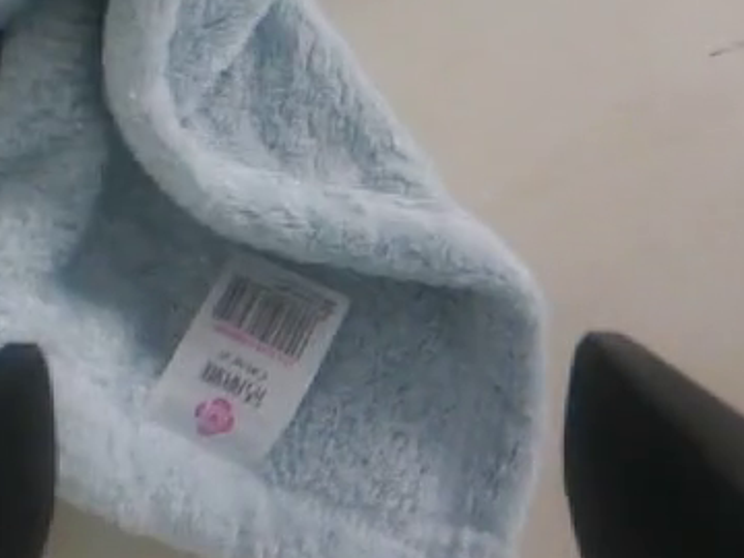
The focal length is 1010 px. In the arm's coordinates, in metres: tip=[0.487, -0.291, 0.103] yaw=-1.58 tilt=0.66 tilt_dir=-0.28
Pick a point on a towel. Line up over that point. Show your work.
Towel: at (3, 67)
Where the gripper would land: (218, 463)
Error right in the image ≈ -0.050 m
Error up in the image ≈ 0.080 m
Image right, in the arm's axes = (cos(yaw), sin(yaw)) = (cos(-1.58), sin(-1.58)) = (-0.009, -1.000)
Image up, in the arm's axes = (-sin(yaw), cos(yaw)) = (1.000, -0.009)
Move = error right × image right + error up × image up = -0.050 × (-0.009, -1.000) + 0.080 × (1.000, -0.009) = (0.080, 0.049) m
Target = tip + move = (0.487, -0.291) + (0.080, 0.049) = (0.567, -0.242) m
Distance to move = √(0.080² + 0.049²) = 0.094 m
Already lined up (within 0.02 m)? 0.094 ≥ 0.02, so no
